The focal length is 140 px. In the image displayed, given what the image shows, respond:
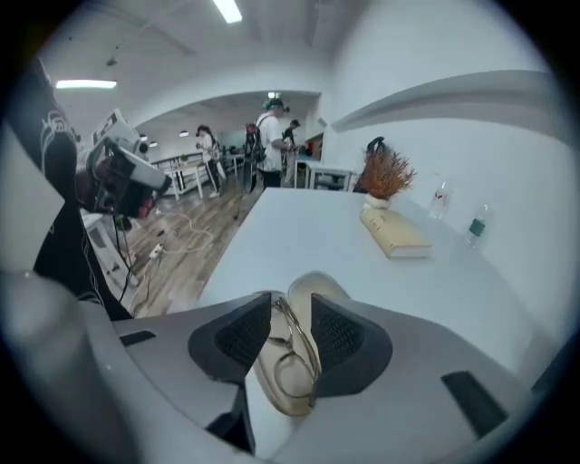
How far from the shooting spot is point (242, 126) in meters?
4.05

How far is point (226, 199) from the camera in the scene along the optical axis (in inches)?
105.44

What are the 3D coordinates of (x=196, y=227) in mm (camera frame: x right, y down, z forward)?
(-1363, -16, 1761)

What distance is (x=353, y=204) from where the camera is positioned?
61.5 centimetres

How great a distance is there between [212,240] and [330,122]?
8.928ft

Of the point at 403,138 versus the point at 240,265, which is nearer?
the point at 240,265

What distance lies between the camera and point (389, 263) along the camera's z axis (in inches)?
11.51

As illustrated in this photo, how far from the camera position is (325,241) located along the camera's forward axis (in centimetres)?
36.7

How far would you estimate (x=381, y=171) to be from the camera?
40.3 centimetres

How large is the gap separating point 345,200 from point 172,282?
153.7cm

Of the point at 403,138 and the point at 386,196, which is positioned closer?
the point at 386,196

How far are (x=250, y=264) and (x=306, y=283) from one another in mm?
144

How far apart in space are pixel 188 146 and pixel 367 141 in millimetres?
5473

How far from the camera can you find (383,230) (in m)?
0.34

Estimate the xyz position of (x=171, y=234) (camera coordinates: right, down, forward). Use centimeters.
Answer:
(-168.2, 7.5, 159.0)

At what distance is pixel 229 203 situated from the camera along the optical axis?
2.52m

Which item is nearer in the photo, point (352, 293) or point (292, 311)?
point (292, 311)

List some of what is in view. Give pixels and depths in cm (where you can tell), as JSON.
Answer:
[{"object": "open beige oval glasses case", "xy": [288, 401]}, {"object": "white desk", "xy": [299, 227], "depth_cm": 42.5}, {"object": "lid", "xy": [322, 283], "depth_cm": 19.2}, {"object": "thin gold-rimmed glasses", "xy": [292, 353]}]
